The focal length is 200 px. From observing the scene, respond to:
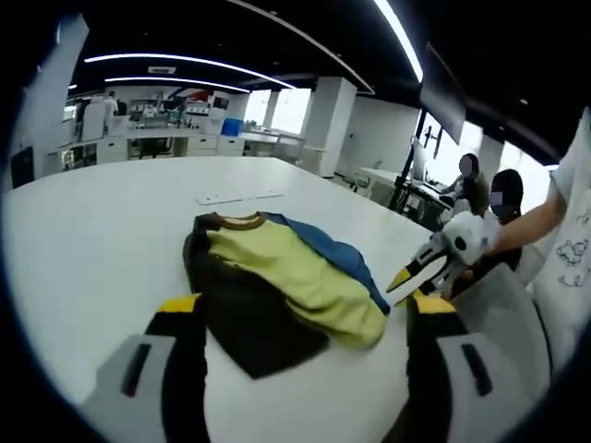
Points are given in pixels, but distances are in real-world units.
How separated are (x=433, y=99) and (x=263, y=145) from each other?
9.469 feet

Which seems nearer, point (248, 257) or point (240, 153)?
point (248, 257)

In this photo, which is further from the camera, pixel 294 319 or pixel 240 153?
pixel 240 153

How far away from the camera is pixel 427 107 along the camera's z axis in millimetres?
652

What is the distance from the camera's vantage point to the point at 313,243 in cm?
40.3

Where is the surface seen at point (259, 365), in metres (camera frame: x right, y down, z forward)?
(-0.050, 0.165, 0.165)

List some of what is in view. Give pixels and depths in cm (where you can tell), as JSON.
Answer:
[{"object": "table", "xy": [92, 231]}, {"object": "garment", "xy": [278, 283], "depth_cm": 25.2}]

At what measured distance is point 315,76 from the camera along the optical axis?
4.258 metres

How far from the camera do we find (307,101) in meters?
5.302

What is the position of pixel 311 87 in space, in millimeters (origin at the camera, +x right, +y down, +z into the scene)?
(239, -4064, 5164)

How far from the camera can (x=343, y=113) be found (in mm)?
4328

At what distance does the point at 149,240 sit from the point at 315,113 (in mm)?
4932

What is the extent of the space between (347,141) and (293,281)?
562.7cm

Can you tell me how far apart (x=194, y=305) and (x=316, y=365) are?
0.578 feet

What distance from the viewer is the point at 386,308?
0.286 meters

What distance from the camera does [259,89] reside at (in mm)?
6061

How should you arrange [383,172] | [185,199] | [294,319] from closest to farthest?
[294,319] < [185,199] < [383,172]

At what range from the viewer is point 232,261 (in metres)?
0.297
